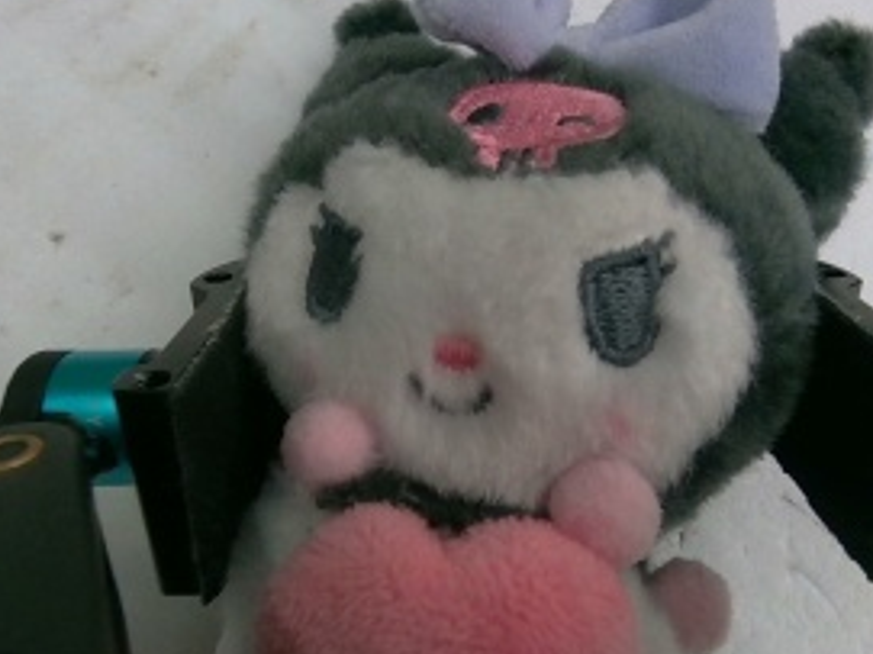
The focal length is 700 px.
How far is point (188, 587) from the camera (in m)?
0.074
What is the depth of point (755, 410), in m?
0.075
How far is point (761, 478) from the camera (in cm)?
11.6
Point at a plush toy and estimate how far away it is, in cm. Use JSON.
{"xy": [558, 191], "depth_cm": 7.0}
